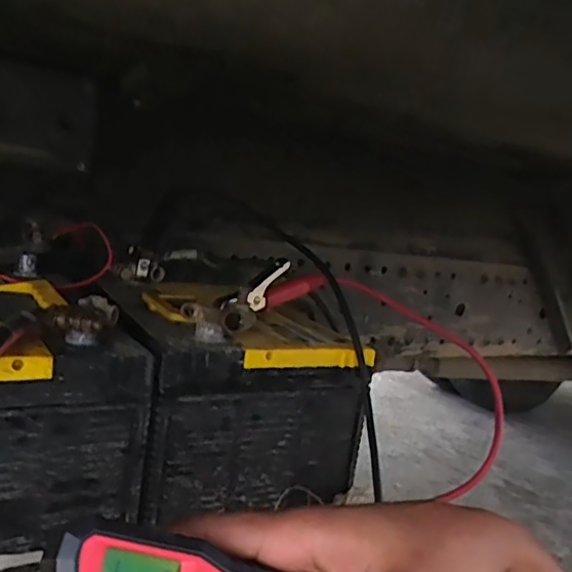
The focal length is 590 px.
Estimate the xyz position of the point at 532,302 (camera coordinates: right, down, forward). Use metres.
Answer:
(0.482, 0.033, 1.147)

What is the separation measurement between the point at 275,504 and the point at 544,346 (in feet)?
3.014

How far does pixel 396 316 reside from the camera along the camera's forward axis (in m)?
0.933

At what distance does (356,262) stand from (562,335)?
56.8cm

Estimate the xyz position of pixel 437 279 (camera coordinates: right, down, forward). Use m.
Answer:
(0.253, -0.011, 0.980)

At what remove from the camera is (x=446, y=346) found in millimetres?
1034

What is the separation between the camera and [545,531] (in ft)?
5.445

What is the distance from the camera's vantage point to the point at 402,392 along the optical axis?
283.8 centimetres

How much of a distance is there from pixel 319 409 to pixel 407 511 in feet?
0.523

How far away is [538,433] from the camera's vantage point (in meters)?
2.640

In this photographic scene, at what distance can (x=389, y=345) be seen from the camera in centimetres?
95.3

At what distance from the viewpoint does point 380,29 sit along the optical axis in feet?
1.261

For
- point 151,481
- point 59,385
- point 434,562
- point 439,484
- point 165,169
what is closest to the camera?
point 434,562

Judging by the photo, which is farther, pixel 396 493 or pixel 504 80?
pixel 396 493

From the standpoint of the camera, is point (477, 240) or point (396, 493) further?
point (396, 493)

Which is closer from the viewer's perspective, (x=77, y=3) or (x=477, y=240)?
(x=77, y=3)

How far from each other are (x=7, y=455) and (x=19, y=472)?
13 millimetres

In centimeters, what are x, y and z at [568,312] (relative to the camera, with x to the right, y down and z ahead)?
(58.5, 5.4, 121.4)

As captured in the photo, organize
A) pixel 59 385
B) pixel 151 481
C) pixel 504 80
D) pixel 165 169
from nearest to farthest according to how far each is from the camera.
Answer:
1. pixel 59 385
2. pixel 151 481
3. pixel 504 80
4. pixel 165 169

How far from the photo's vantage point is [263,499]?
1.404 feet

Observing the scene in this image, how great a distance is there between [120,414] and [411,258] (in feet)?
2.221

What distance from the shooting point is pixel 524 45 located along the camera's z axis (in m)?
0.367

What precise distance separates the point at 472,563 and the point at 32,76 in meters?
0.559
